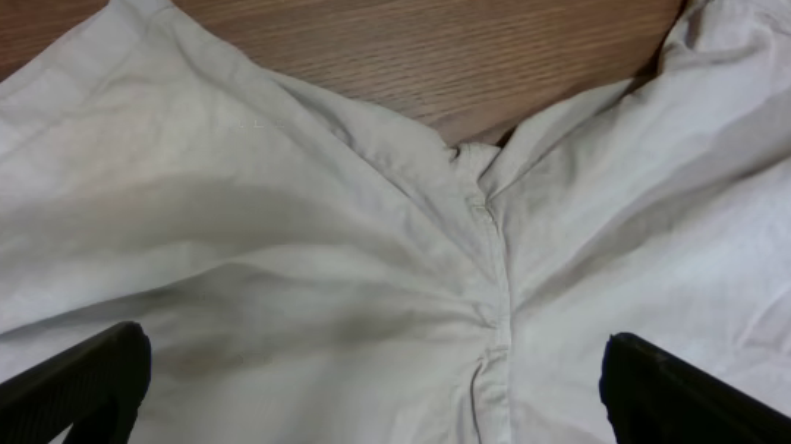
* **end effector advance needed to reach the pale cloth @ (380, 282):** 6.5 in
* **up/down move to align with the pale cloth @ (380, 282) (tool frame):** down by 4.4 in
